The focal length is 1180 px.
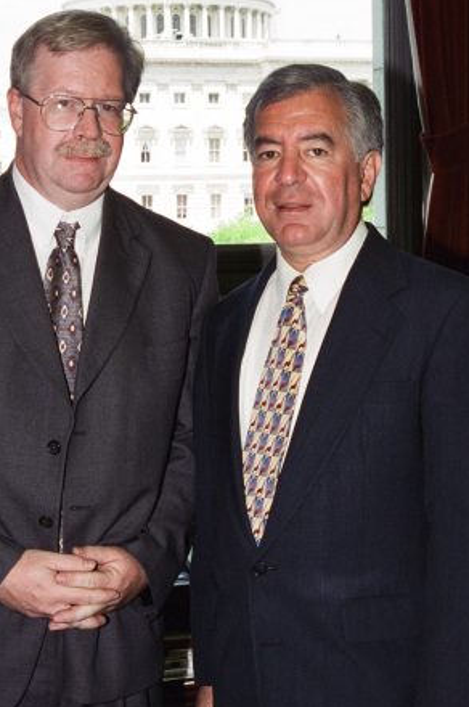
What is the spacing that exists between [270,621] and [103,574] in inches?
9.7

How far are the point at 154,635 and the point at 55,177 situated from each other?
72 centimetres

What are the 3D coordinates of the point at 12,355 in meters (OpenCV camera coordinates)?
(-0.33, 0.00, 1.74)

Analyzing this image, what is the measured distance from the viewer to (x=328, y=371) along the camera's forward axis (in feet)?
5.41

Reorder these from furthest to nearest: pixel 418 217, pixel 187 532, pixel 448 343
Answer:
pixel 418 217
pixel 187 532
pixel 448 343

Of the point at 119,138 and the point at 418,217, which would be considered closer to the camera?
the point at 119,138

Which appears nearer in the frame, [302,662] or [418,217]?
[302,662]

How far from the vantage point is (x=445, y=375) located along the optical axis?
62.9 inches

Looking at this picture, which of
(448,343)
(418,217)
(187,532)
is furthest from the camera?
(418,217)

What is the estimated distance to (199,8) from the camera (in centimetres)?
457

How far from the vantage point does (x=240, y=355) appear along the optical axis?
1.80 m

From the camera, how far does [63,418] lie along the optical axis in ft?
5.73

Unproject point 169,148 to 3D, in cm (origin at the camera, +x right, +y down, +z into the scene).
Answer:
(-23, -72, 409)

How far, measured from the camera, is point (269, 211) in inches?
68.1

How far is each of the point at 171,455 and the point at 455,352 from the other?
56 cm

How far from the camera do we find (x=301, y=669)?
1666 mm

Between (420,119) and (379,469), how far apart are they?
2.27m

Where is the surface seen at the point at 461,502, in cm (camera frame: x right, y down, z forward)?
(30, 20, 159)

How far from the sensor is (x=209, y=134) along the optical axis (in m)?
4.14

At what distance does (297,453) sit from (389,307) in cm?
24

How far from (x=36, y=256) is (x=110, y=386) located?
23cm

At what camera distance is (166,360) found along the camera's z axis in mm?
1867

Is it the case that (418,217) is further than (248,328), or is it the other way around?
(418,217)
